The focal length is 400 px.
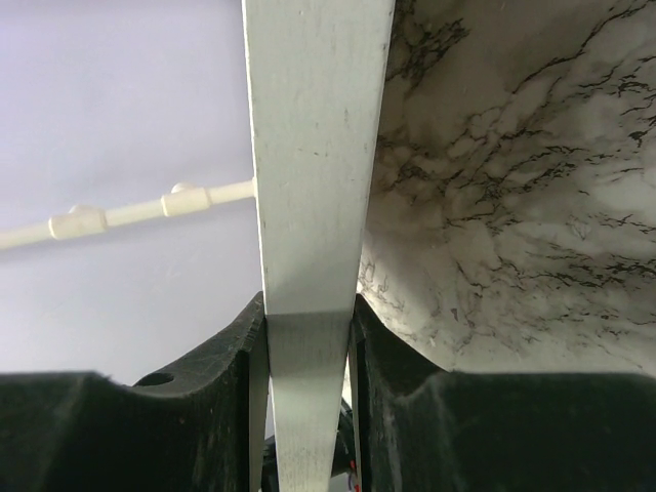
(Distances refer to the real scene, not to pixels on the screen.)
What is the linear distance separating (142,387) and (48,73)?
77.5 centimetres

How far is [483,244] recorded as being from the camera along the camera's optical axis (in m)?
0.232

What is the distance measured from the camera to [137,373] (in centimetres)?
74.3

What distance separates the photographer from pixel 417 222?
0.294 meters

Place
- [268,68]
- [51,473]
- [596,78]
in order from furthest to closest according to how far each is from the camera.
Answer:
[596,78] → [268,68] → [51,473]

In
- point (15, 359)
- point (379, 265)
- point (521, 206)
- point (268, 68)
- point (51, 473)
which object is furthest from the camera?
point (15, 359)

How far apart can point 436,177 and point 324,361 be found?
0.549 ft

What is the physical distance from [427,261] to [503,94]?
0.424 ft

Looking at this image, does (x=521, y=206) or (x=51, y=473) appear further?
(x=521, y=206)

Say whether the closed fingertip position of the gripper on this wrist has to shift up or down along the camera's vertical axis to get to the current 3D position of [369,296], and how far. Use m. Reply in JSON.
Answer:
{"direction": "down", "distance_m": 0.029}

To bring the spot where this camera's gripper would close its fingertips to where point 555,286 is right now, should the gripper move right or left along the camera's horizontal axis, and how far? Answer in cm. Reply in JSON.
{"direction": "right", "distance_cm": 11.2}

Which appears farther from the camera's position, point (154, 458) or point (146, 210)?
point (146, 210)

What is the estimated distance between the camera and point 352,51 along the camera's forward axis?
7.6 centimetres

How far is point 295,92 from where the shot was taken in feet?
0.263

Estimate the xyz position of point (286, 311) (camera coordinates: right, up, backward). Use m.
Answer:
(-0.013, -0.018, -0.119)

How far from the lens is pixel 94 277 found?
27.38 inches

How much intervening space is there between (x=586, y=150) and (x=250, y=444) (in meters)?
0.165

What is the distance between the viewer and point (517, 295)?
0.214 m

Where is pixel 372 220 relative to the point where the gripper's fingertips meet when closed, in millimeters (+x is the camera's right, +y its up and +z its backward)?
(43, 45, -218)

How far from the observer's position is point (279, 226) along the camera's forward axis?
0.327 ft

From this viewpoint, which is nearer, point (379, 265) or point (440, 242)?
point (440, 242)

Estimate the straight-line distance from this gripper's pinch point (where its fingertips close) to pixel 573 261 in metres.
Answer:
0.118

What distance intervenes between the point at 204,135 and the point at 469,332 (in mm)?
620

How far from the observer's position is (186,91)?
706 mm

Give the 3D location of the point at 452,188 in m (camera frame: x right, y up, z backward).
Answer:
(0.075, 0.038, -0.248)

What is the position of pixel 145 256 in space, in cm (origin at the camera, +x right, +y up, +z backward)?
(-33.4, -1.4, -71.8)

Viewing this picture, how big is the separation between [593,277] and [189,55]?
73.5 centimetres
